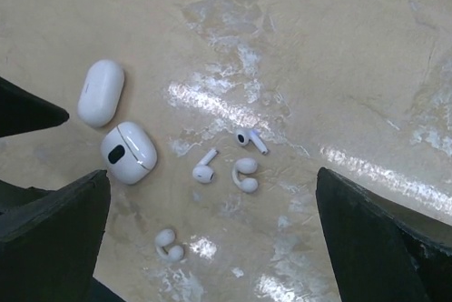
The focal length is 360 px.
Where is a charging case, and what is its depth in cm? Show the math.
Location: (128, 150)
Opposite edges: (110, 131), (146, 174)
Apparent size = √((146 - 110)² + (174 - 131)²) = 56 px
Physical size ≈ 5.2 cm
Distance from the camera = focal length × physical size / apparent size = 360 × 5.2 / 56 = 33.4 cm
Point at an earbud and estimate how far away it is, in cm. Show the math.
Location: (245, 165)
Opposite edges: (244, 158), (245, 192)
Apparent size = √((245 - 244)² + (192 - 158)²) = 34 px
Physical size ≈ 2.7 cm
Distance from the camera = focal length × physical size / apparent size = 360 × 2.7 / 34 = 28.6 cm
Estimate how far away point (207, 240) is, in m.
0.296
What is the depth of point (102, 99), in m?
0.336
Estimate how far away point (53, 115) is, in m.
0.289
